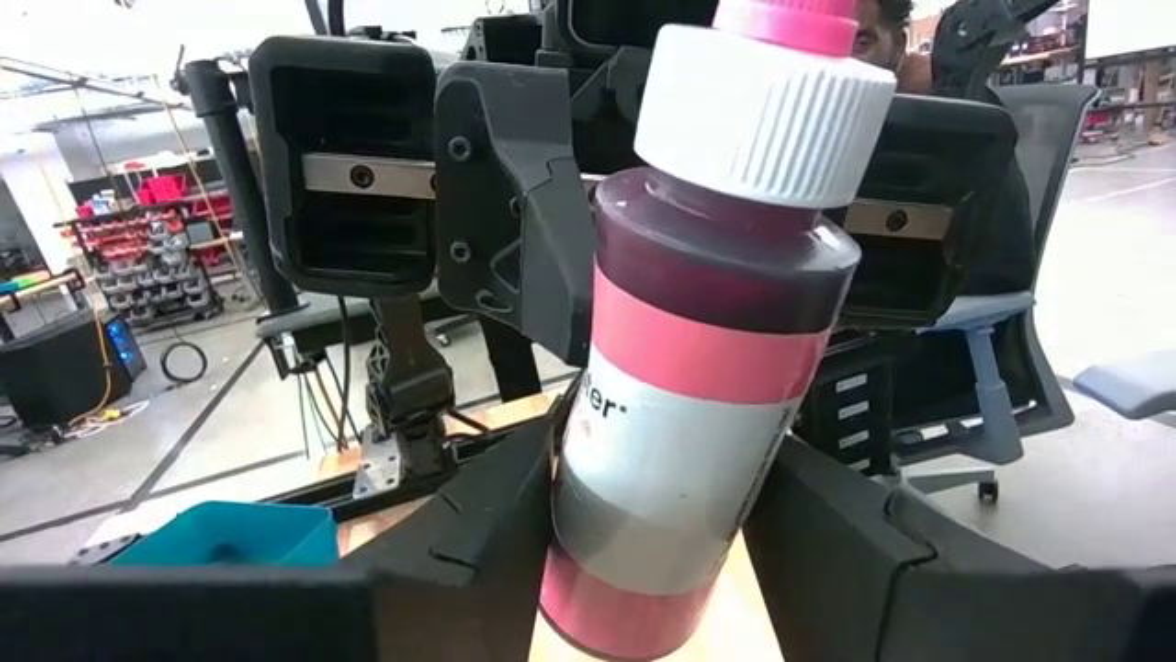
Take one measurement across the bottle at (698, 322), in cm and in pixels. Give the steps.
True span ~ 3.0 cm
Opposite edges: (594, 301), (823, 348)
Apparent span = sqrt((823 - 594)**2 + (348 - 301)**2) = 234 px
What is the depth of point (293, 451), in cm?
276.1
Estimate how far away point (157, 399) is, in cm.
384.6
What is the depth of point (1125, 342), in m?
2.378
